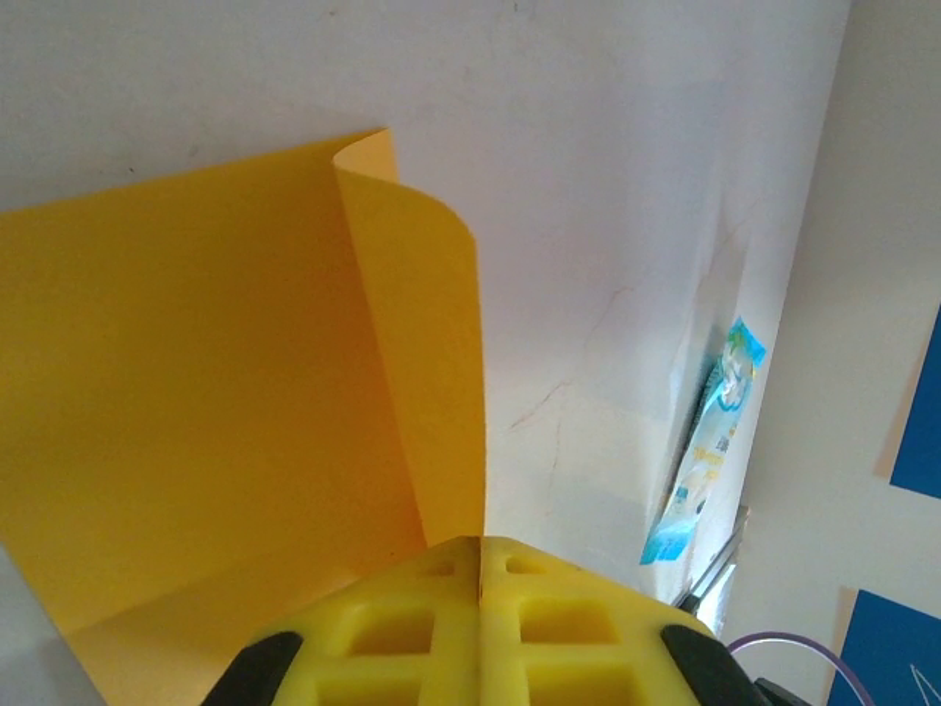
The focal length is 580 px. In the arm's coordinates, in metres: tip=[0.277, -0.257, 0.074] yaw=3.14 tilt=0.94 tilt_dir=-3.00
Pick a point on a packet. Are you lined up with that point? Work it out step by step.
Packet: at (706, 449)
Going straight down, the gripper lands at: (272, 465)
Gap right in the image ≈ 0.308 m
Gap up in the image ≈ -0.130 m (measured parallel to the ground, though from here the point appears above the landing spot)
Image right, in the arm's axes = (cos(yaw), sin(yaw)) = (cos(3.14), sin(3.14)) = (-1.000, 0.002)
Image up, in the arm's axes = (-sin(yaw), cos(yaw)) = (-0.002, -1.000)
Move = gap right * image right + gap up * image up = 0.308 * (-1.000, 0.002) + (-0.130) * (-0.002, -1.000) = (-0.308, 0.131) m
New position = tip + move = (0.277, -0.257) + (-0.308, 0.131) = (-0.031, -0.126) m
Length of the move = sqrt((-0.308)^2 + 0.131^2) = 0.335 m
Lined up (within 0.02 m)? 0.335 >= 0.02, so no
